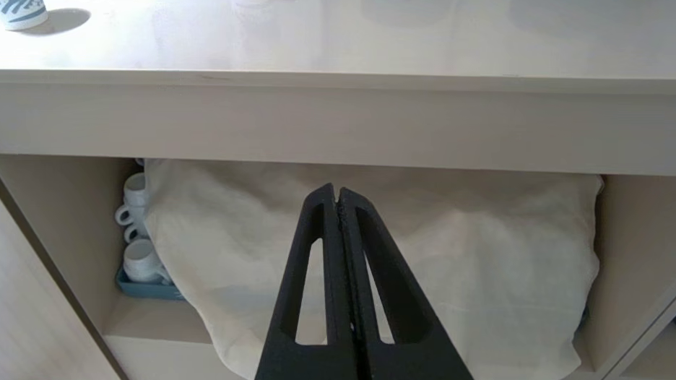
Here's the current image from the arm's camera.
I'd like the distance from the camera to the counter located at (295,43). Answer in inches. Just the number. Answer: 18.0
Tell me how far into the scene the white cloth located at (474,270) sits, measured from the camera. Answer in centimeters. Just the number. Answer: 69.8
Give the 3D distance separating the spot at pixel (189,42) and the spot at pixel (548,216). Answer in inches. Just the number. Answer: 21.6
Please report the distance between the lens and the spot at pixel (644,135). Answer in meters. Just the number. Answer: 0.447
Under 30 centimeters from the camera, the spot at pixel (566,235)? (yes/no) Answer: no
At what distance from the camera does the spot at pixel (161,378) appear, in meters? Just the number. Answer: 0.837
